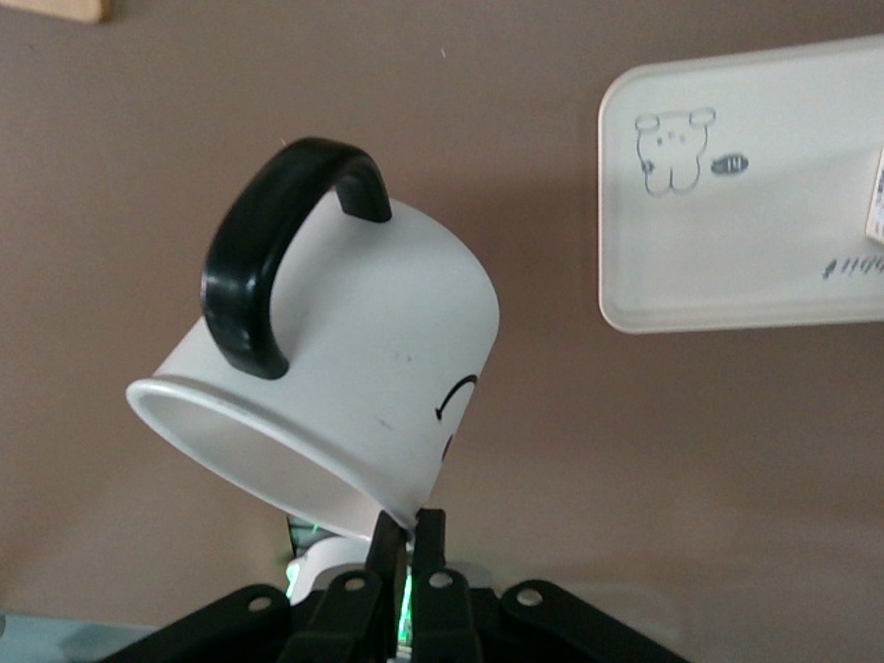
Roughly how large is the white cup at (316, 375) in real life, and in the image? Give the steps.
Physical size ~ 10.8 cm
Edges: (250, 493), (411, 209)
Size in pixels = sqrt((411 - 250)**2 + (493 - 209)**2) = 326 px
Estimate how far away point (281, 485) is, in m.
0.183
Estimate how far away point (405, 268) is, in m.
0.145
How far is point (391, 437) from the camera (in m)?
0.129
